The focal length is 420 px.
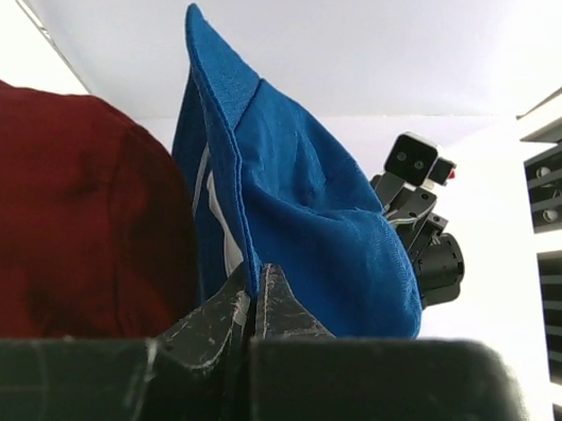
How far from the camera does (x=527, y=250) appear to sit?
3.226ft

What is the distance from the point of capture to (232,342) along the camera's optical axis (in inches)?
3.08

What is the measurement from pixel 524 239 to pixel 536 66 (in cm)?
39.1

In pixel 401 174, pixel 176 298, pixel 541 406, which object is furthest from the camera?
pixel 541 406

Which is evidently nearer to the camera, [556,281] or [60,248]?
[60,248]

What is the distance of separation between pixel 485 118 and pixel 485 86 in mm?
141

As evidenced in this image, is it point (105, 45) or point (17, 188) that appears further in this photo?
point (105, 45)

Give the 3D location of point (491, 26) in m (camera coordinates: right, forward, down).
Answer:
(0.350, 0.704, -0.307)

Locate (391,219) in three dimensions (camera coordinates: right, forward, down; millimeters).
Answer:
(86, 330, 7)

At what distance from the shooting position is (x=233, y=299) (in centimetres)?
10.4

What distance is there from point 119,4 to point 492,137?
859mm

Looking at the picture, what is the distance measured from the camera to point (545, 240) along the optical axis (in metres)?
2.462

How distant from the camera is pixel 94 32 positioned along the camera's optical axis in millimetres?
668

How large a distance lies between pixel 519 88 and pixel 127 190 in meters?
0.984

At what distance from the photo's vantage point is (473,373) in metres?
0.032

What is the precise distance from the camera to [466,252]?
3.153 ft

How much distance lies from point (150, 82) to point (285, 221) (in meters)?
0.731

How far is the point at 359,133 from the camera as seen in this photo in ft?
3.255

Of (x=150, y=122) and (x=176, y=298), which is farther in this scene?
(x=150, y=122)

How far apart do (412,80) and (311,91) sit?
0.208 meters

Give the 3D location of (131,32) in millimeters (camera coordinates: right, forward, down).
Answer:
(-240, 673, -286)

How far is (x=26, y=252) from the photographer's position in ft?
0.492

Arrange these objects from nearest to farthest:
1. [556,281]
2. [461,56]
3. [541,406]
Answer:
[461,56], [541,406], [556,281]
